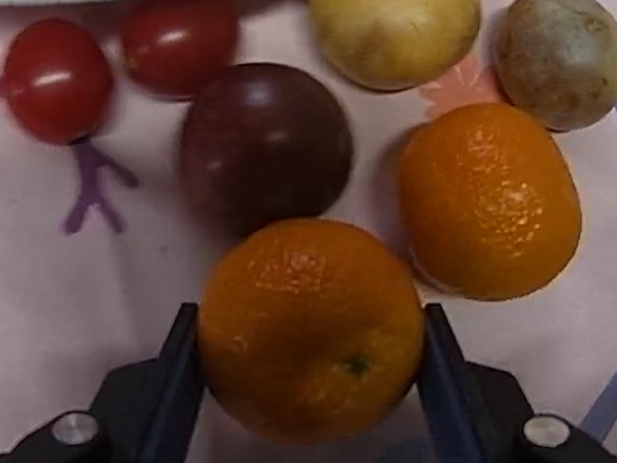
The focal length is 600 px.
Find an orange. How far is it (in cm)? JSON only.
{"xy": [311, 328], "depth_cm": 9.9}
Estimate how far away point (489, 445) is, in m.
0.076
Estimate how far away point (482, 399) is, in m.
0.087
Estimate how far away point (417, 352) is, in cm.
10.7
